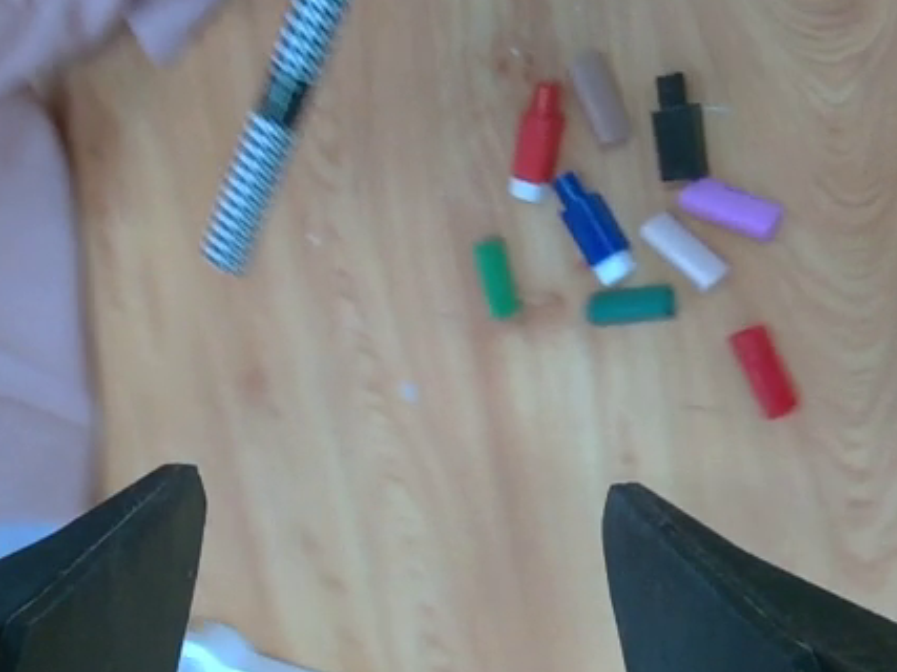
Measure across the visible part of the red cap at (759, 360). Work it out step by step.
Actual size ≈ 3.0 cm
Edges: (744, 329), (785, 412)
Apparent size = sqrt((785 - 744)^2 + (412 - 329)^2) = 93 px
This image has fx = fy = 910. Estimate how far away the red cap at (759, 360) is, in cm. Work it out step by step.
Depth = focal length * actual size / apparent size = 910 * 3.0 / 93 = 29.4 cm
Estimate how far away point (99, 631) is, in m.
0.10
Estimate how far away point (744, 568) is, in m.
0.10
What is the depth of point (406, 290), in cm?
39.3
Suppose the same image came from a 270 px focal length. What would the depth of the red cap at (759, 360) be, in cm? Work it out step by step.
Depth = focal length * actual size / apparent size = 270 * 3.0 / 93 = 8.7 cm
